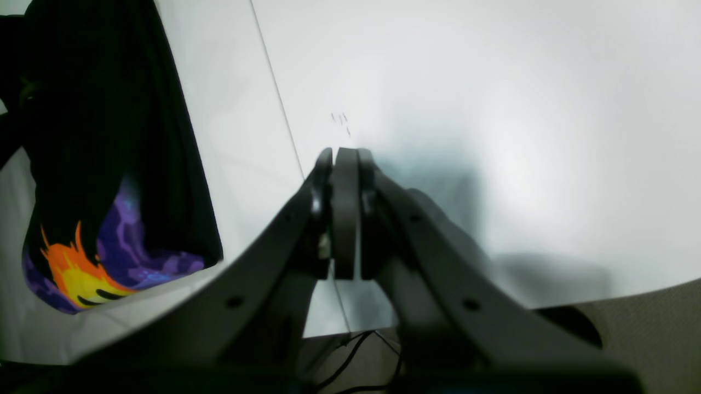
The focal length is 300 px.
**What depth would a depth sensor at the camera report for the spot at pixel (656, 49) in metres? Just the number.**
0.121

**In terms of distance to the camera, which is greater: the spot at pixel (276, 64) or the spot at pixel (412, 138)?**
spot at pixel (276, 64)

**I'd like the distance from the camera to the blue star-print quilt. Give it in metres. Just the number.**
not in frame

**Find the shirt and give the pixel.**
(99, 136)

